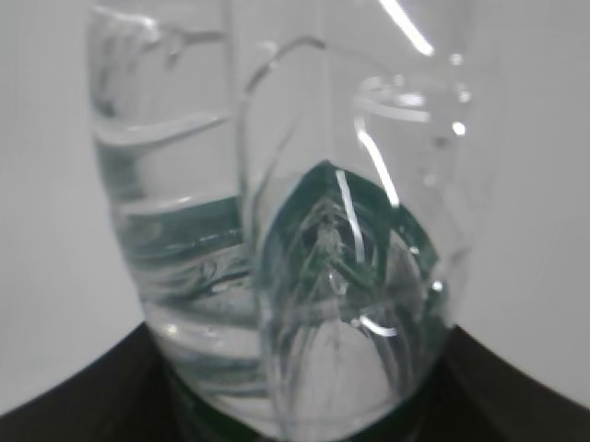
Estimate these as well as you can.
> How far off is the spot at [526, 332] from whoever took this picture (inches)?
10.5 in or so.
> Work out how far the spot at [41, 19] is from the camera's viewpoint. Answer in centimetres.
Estimated at 28.6 cm.
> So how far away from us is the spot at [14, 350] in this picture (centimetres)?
I'd estimate 26.8 cm.
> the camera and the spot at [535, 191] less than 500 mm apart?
yep
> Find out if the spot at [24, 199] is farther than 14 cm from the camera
yep
